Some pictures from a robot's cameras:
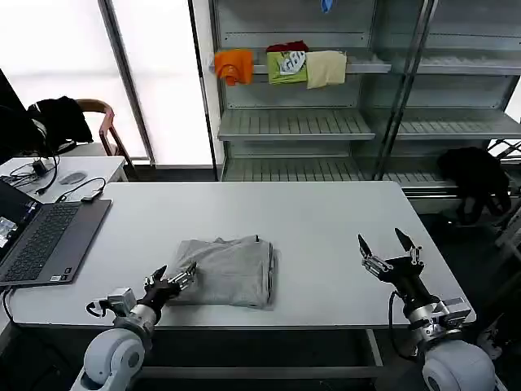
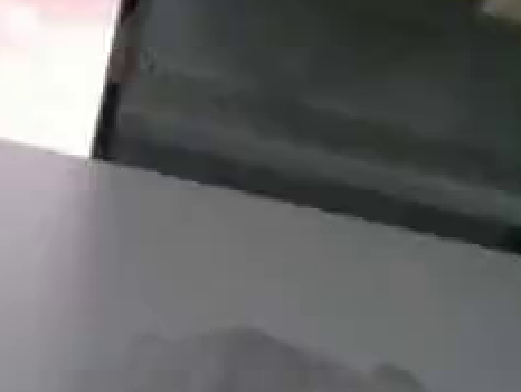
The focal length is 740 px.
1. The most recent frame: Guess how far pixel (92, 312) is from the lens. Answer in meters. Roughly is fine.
0.4 metres
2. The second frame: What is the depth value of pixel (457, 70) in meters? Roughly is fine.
1.6 metres
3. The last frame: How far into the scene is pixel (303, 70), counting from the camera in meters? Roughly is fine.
1.5 metres
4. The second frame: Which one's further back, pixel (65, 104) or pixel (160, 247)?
Pixel (65, 104)
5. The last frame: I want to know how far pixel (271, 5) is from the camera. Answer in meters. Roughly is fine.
1.5 metres
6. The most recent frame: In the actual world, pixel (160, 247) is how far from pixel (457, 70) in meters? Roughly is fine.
1.2 metres
